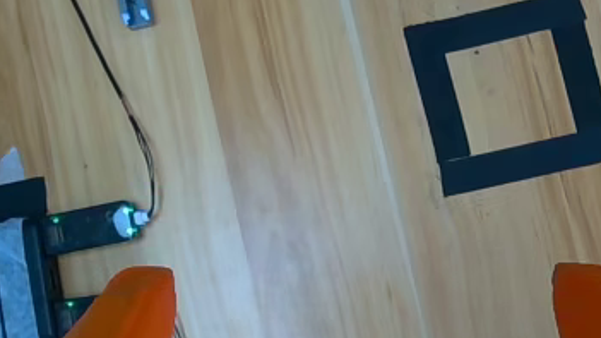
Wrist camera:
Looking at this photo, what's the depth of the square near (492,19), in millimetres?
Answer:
389 mm.
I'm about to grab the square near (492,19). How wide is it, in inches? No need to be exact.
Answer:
4 in.
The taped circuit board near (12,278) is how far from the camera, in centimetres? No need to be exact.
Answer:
38 cm.
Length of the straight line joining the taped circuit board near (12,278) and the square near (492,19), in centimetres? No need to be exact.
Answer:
31 cm.
